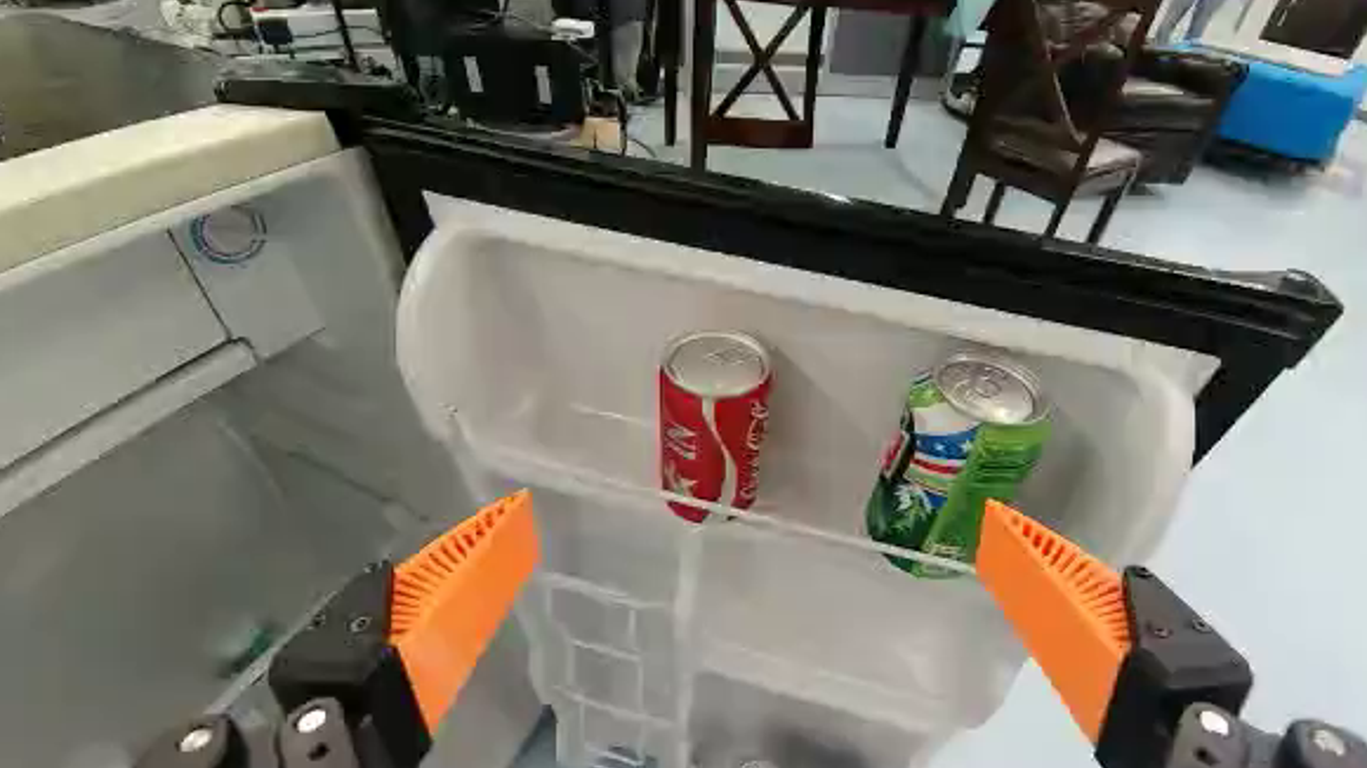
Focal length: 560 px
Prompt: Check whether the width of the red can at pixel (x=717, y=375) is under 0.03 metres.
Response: no

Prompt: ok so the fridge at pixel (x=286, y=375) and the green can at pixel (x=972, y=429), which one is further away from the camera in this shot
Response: the fridge

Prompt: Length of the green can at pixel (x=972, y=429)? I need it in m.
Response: around 0.106 metres

